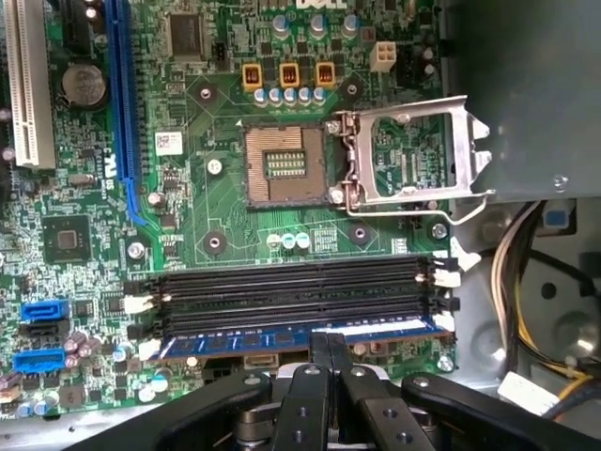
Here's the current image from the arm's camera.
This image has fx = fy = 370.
What's the as-the-crow-flies distance from the green motherboard located at (217, 216) to the long thin blue-green circuit-board stick located at (300, 339), in cm? 7.4 centimeters
Estimate the true distance between the spot at (238, 248) and the spot at (534, 250). Measure in cm. Looks like 17.1 centimeters.
What is the depth value of the spot at (439, 134), in cm? Close to 19.8 centimeters.
The spot at (541, 272) and the long thin blue-green circuit-board stick located at (300, 339): which is further from the camera? The spot at (541, 272), by depth.
The spot at (506, 79) or the green motherboard located at (217, 216): which one is farther away from the camera? Looks like the green motherboard located at (217, 216).
Report the point-to-point distance between the spot at (439, 134) and the spot at (403, 279). Measure in cm. Estimated: 8.0 centimeters.
How far would I have to move to get from the spot at (79, 217) to the spot at (541, 272) in a straight line, in cm? Roughly 25.6 centimeters in a straight line.
How far does the camera sit from the spot at (403, 279), in cm? 19.4 centimeters from the camera.
